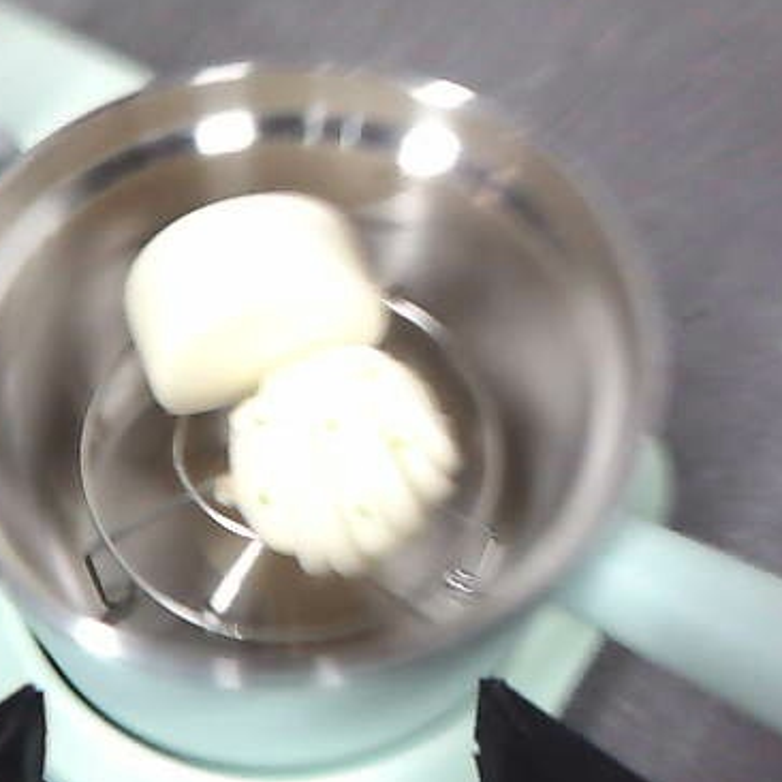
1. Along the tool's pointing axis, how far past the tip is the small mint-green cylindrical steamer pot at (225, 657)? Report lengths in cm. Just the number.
4.6
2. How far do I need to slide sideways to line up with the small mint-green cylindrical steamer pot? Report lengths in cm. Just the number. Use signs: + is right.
-0.7
